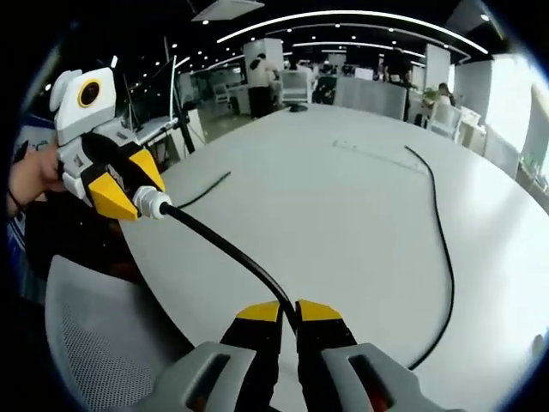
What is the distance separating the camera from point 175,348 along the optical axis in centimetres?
17.4

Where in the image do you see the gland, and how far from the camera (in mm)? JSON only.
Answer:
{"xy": [153, 203], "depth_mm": 98}

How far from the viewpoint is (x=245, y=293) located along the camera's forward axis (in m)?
0.22

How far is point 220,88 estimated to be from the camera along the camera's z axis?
3.53 m

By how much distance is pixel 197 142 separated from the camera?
176.9 cm

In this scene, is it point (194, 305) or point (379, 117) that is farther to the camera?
point (379, 117)

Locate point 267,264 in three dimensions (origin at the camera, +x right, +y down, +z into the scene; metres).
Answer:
(-0.022, 0.073, 0.250)

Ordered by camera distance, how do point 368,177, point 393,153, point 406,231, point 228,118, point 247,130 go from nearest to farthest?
point 406,231 < point 368,177 < point 393,153 < point 247,130 < point 228,118

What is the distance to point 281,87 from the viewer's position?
2.32m

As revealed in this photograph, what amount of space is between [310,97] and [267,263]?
282.0 cm

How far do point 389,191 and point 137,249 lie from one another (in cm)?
55.1

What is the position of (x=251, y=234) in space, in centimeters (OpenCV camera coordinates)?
(-5.1, 3.5, 29.4)

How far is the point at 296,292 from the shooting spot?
21.6 cm

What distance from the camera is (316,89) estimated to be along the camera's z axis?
230.2cm

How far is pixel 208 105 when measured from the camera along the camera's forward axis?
13.432 feet

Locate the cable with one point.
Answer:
[226,245]

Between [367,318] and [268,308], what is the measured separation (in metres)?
0.16

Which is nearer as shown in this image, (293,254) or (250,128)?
(293,254)

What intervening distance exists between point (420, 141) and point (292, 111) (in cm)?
65.9
